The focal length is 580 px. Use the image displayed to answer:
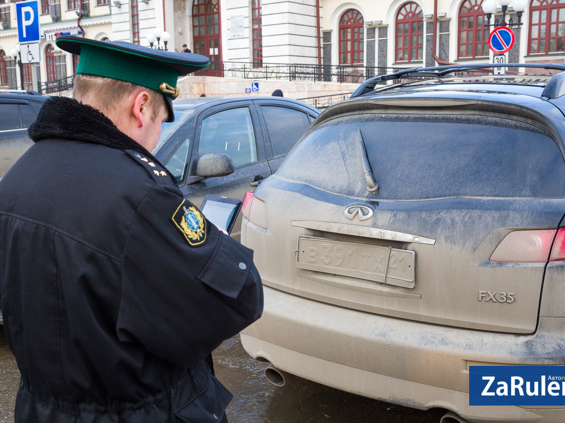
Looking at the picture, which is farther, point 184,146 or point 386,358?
point 184,146

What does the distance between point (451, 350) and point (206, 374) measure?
43.6 inches

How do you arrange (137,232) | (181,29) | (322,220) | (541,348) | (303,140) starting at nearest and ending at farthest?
(137,232) < (541,348) < (322,220) < (303,140) < (181,29)

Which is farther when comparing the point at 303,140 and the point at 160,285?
the point at 303,140

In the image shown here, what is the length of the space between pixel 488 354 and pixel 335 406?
47.9 inches

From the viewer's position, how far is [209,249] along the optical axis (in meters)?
1.39

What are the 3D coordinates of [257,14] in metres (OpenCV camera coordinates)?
(-1.33, -10.50, 30.96)

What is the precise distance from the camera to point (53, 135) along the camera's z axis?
1.42 m

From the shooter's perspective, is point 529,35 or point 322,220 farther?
point 529,35

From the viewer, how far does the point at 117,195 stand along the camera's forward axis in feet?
4.31

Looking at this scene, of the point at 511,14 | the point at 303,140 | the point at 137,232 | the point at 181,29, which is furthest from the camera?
the point at 181,29

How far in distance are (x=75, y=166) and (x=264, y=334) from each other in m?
1.74

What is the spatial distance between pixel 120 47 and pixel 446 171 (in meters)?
1.60

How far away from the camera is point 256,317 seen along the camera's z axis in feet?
4.91

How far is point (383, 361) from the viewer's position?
245 centimetres

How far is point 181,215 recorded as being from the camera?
1.37 m

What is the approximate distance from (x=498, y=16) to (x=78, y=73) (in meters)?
26.4

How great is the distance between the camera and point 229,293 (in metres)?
1.38

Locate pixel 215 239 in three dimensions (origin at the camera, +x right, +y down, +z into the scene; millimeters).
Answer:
(-165, 70, 1429)

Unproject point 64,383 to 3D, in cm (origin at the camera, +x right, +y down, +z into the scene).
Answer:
(-54, 43, 145)

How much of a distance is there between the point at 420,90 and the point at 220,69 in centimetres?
3039

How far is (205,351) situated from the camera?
145 centimetres

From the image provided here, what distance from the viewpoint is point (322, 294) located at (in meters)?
2.73
